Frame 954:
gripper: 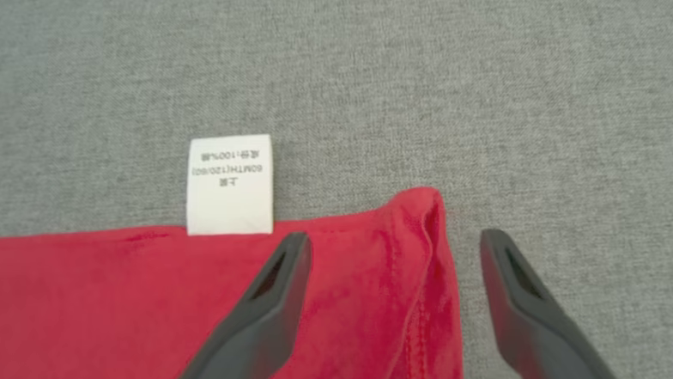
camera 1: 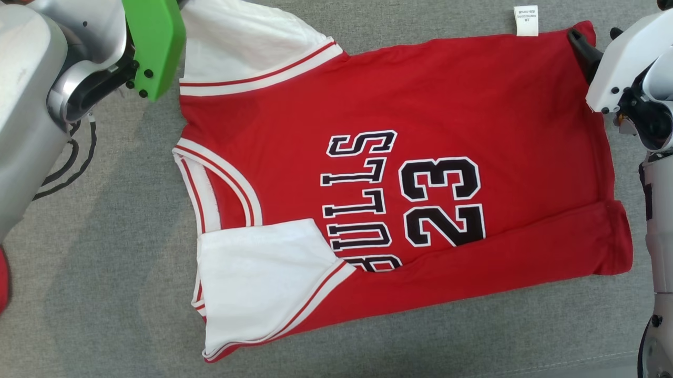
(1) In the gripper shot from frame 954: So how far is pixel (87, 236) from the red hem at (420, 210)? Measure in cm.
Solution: 11cm
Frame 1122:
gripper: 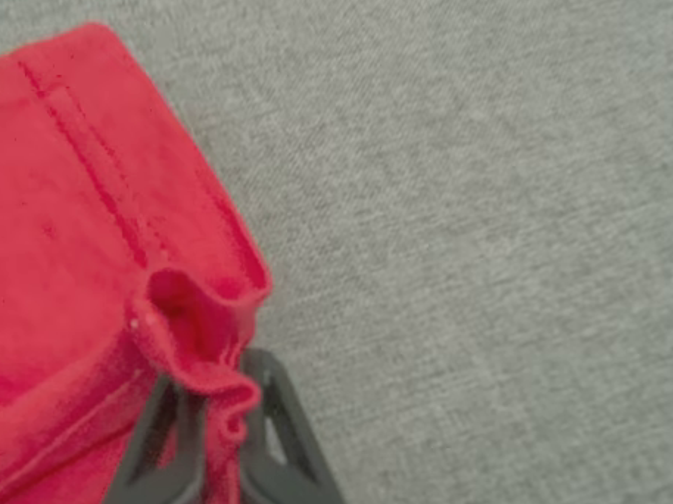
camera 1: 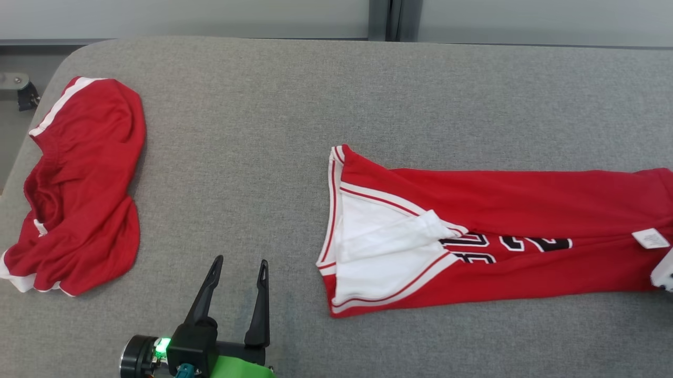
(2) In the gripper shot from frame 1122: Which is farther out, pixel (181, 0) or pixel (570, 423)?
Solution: Pixel (181, 0)
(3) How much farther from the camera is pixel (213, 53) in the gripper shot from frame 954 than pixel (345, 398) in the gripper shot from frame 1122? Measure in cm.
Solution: 5cm
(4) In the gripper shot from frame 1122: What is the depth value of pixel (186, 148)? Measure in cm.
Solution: 13cm
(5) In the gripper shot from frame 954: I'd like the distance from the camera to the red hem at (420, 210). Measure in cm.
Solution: 13cm
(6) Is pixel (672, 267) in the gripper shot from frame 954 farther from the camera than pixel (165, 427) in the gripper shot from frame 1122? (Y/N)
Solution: Y
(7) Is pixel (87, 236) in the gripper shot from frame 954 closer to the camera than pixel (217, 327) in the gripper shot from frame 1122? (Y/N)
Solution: N
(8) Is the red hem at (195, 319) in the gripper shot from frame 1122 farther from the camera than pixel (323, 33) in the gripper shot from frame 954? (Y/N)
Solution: N
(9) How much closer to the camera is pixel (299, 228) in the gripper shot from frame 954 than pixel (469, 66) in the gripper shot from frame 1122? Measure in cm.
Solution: 3cm
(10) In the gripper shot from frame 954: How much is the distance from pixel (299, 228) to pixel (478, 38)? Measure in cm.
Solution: 10cm
